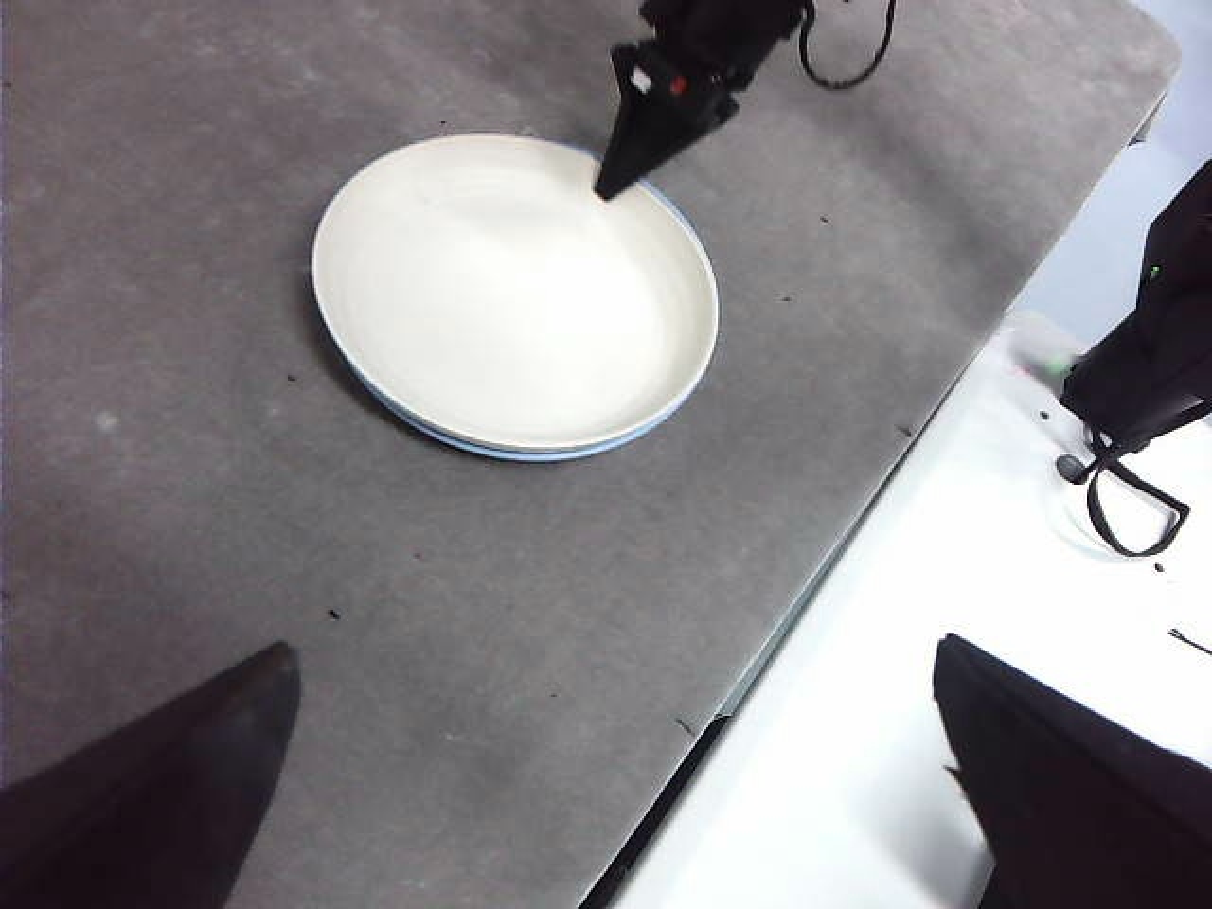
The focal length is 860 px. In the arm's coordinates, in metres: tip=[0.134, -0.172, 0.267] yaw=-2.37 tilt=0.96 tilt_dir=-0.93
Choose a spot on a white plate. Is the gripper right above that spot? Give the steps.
White plate: at (527, 317)
Going straight down, the gripper lands at: (504, 895)
Offset right in the picture ≈ -0.008 m, ignoring height (the point only appears right of the landing spot because of the viewpoint)
Offset up in the picture ≈ 0.273 m
Picture right, in the arm's axes = (cos(yaw), sin(yaw)) = (cos(-2.37), sin(-2.37)) = (-0.717, -0.697)
Picture up, in the arm's axes = (-sin(yaw), cos(yaw)) = (0.697, -0.717)
Move = offset right × picture right + offset up × picture up = -0.008 × (-0.717, -0.697) + 0.273 × (0.697, -0.717) = (0.196, -0.190) m
Goal = tip + move = (0.134, -0.172) + (0.196, -0.190) = (0.330, -0.362) m
Length of the move = √(0.196² + (-0.190)²) = 0.273 m
Lined up (within 0.02 m)? 0.273 ≥ 0.02, so no
